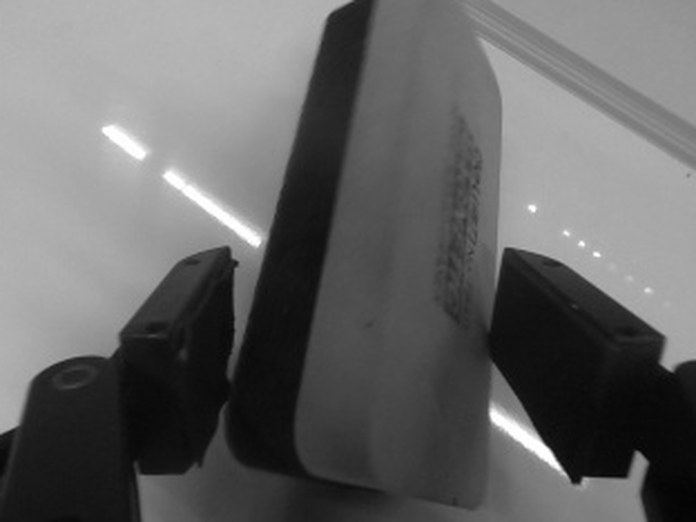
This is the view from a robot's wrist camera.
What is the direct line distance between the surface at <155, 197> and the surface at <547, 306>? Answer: ~0.099 meters
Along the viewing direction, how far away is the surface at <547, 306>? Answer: ~0.084 meters
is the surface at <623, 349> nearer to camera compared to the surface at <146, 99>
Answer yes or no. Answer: yes
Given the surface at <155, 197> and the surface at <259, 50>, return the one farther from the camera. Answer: the surface at <259, 50>
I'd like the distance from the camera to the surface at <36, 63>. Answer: ~0.135 meters
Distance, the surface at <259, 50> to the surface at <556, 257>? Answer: ~0.113 meters
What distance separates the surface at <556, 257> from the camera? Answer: ~0.150 meters
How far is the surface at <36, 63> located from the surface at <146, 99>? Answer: ~0.033 meters
